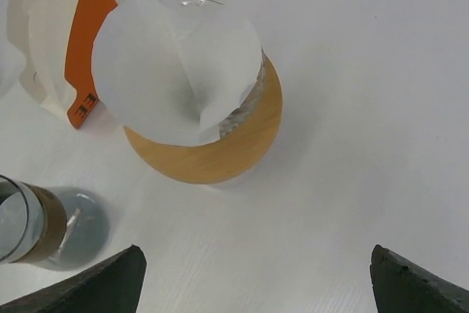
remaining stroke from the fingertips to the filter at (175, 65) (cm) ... 15.9
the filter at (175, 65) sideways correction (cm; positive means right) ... -5.8
